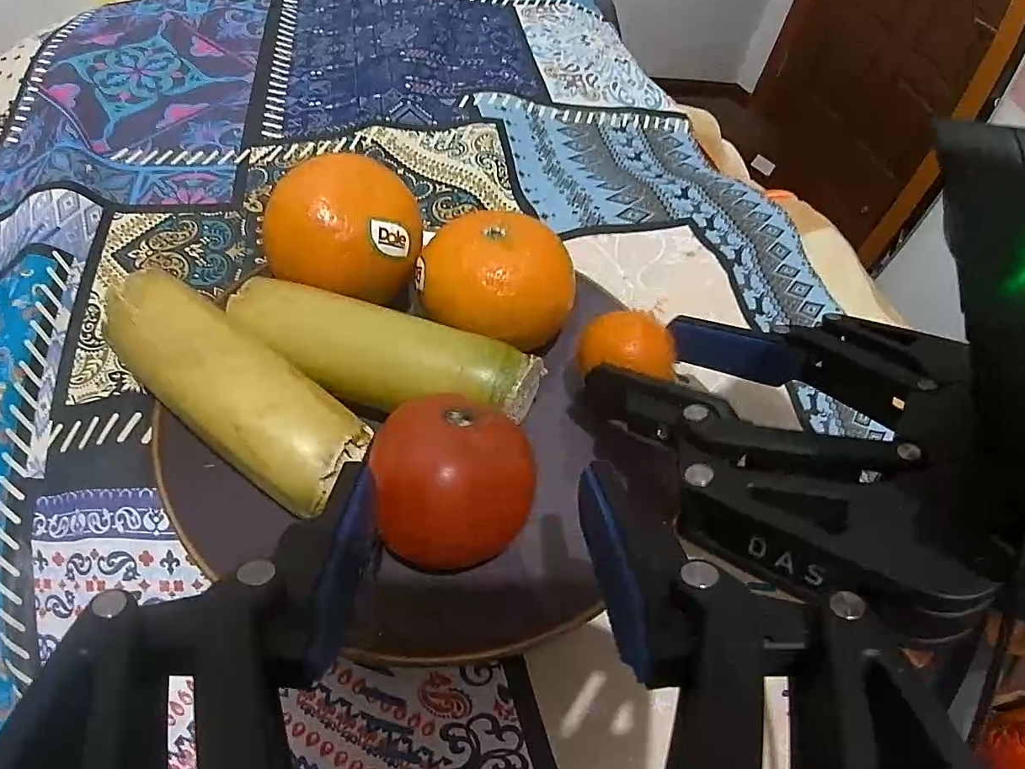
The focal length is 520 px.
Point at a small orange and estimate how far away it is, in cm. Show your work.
Position in the image: (627, 341)
Opposite edges: (580, 340), (672, 346)
Size in pixels = √((672 - 580)² + (346 - 340)²) = 92 px
Real size ≈ 3.3 cm
Depth = focal length · real size / size in pixels = 520 · 3.3 / 92 = 18.7 cm
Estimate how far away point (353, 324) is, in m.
0.17
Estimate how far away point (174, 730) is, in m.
0.10
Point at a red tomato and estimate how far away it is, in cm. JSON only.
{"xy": [452, 482], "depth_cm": 12.3}
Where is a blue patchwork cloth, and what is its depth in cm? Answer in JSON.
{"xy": [395, 45], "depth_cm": 33.9}
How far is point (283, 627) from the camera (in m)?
0.07
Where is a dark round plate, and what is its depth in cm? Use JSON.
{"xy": [445, 607], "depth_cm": 13.2}
